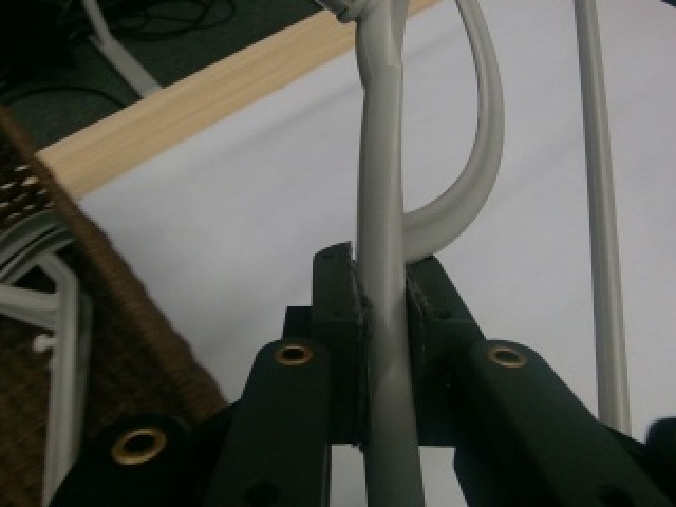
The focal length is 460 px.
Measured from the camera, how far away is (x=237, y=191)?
0.365 metres

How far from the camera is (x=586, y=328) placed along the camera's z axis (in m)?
0.305

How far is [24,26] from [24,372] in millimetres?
1461

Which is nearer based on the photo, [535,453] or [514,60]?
[535,453]

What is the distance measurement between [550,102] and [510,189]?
0.113 meters

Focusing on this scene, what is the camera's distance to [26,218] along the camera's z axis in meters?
0.287

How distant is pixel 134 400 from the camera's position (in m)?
0.270

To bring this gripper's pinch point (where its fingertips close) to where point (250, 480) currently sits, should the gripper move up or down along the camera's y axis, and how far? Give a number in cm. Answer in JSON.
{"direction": "down", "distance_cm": 1.7}

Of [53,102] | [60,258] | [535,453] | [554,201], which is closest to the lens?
[535,453]

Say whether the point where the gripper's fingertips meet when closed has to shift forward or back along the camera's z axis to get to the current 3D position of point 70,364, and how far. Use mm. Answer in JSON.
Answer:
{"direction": "forward", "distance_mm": 143}

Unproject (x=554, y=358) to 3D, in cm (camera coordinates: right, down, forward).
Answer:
(13.9, 6.7, 29.5)

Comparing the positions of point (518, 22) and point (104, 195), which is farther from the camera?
point (518, 22)

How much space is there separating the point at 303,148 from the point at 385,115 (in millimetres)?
289

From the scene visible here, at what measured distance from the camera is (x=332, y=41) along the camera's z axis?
0.493 meters

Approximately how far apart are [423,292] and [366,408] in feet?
0.078

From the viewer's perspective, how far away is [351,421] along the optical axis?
80 millimetres

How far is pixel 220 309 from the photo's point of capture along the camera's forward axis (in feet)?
1.025

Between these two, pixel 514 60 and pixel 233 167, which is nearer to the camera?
pixel 233 167

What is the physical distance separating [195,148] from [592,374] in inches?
13.43

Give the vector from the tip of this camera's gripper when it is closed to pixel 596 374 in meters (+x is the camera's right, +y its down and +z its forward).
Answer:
(0.155, 0.069, 0.176)

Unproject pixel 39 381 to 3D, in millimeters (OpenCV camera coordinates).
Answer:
(-183, 78, 276)

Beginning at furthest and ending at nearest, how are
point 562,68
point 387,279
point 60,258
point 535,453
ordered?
point 562,68
point 60,258
point 387,279
point 535,453

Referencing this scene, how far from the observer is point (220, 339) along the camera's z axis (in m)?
0.302

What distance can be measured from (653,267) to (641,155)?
0.359 ft

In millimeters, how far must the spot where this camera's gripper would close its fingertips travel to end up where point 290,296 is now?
209

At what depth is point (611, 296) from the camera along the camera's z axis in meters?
0.311

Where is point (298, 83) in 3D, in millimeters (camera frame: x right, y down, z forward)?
(-37, -160, 429)
